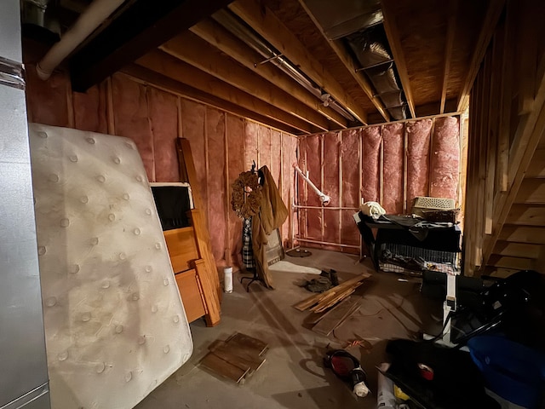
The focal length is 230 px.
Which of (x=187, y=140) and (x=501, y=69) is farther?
(x=187, y=140)

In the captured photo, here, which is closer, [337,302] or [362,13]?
[362,13]

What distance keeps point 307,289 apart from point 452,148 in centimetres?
325

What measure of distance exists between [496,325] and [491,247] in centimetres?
88

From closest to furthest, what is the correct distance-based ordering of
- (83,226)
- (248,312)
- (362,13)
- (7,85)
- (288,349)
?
(7,85) < (83,226) < (362,13) < (288,349) < (248,312)

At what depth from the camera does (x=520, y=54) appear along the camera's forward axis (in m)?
1.41

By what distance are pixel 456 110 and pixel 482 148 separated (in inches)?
80.0

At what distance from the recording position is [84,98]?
2076 millimetres

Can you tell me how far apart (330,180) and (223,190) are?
2405mm

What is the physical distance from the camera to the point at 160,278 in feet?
5.05

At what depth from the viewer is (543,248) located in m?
2.23

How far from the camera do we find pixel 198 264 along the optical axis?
2279mm

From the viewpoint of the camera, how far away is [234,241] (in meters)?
3.67

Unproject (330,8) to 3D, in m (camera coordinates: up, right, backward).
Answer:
(1.33, 0.40, -1.57)

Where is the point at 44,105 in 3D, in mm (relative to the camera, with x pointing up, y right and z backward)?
(795, -1826, -1848)

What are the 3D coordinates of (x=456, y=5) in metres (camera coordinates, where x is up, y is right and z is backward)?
(1.33, 1.23, -1.54)

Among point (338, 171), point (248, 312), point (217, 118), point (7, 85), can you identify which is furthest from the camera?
point (338, 171)

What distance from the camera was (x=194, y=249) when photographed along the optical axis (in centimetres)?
236

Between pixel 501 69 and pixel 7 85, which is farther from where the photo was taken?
pixel 501 69

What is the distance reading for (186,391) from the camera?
5.06 ft

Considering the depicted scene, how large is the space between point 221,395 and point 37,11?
8.48 ft

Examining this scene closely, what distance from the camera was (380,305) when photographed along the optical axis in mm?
2629

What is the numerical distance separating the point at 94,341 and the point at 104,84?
219 cm
